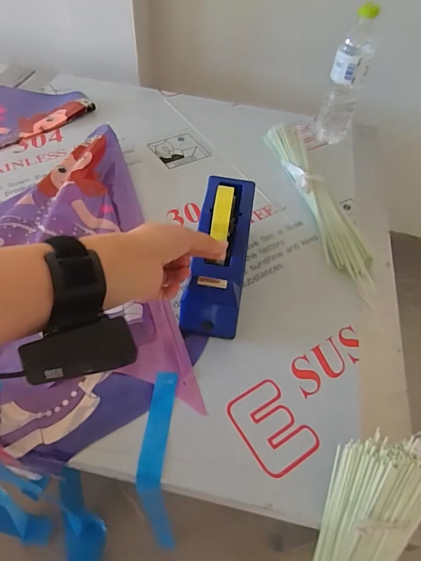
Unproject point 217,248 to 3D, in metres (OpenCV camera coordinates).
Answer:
(0.008, -0.032, 0.392)

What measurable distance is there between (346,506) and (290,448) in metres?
0.081

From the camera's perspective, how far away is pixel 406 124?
1.166 meters

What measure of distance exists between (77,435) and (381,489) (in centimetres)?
29.5

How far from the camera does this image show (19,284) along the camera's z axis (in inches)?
9.37

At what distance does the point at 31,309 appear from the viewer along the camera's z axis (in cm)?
24.5

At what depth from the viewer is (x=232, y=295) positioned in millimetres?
413

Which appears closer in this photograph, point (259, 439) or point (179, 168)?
point (259, 439)

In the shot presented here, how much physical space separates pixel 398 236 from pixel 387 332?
3.071 ft

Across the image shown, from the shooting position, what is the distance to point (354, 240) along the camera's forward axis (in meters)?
0.567

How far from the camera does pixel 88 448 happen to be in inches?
15.21

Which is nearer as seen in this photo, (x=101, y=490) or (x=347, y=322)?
(x=347, y=322)

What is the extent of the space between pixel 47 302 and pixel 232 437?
9.79 inches

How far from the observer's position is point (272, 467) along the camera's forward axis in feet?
1.261

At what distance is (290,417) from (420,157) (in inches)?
44.25

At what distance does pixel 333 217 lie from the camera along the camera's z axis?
0.605 m

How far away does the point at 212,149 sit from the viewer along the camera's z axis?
74.4 cm

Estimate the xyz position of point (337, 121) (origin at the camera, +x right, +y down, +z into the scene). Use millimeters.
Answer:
(252, -313, 764)

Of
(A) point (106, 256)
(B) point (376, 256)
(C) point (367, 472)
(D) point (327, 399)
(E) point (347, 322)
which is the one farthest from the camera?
(B) point (376, 256)

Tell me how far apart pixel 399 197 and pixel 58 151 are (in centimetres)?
108.5

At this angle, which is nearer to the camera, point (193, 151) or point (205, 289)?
point (205, 289)

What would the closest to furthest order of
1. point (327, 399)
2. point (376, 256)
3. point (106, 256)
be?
1. point (106, 256)
2. point (327, 399)
3. point (376, 256)

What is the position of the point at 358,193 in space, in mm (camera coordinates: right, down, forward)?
(509, -296, 1313)
